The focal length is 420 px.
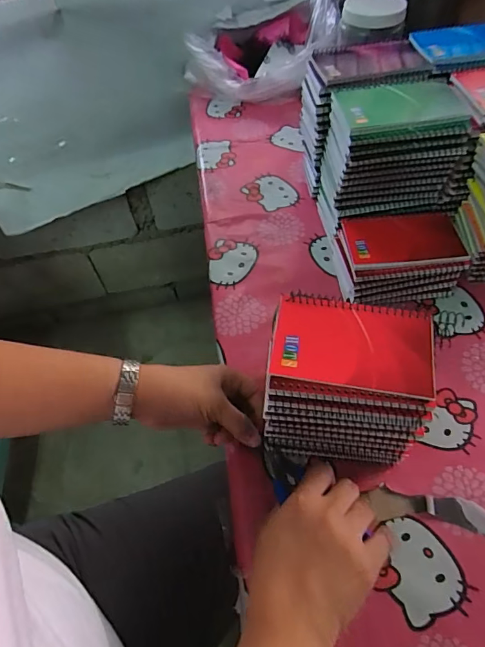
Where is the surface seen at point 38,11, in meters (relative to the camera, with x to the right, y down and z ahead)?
(-0.383, -0.585, 0.788)

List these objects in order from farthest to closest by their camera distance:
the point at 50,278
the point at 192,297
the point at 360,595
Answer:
the point at 192,297, the point at 50,278, the point at 360,595

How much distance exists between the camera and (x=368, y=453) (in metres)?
0.395

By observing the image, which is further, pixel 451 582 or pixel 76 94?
pixel 76 94

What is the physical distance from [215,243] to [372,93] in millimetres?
267

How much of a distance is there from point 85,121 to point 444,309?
0.851 meters

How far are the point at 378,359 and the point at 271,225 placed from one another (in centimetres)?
32.5

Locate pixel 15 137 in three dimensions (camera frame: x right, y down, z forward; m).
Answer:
(-0.496, -0.404, 0.915)

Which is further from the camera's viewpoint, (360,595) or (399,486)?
(399,486)

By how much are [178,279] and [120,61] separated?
2.037 ft

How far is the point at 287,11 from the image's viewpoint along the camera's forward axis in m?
0.803

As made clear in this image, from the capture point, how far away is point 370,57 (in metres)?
0.555

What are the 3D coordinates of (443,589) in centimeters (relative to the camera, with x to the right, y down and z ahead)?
(17.0, 22.5, 35.6)

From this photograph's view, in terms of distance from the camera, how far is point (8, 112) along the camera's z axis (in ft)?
2.900

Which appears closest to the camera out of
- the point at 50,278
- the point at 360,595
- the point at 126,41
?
the point at 360,595

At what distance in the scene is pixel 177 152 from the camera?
3.323ft

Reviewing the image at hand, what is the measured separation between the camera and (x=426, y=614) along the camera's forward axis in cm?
34.7

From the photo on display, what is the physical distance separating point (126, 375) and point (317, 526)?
0.195 m

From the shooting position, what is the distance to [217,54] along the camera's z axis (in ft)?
2.582

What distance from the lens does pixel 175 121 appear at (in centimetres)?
97.1

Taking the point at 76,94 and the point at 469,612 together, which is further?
the point at 76,94

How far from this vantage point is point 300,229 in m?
0.602

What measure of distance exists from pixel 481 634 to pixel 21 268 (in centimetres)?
126.3
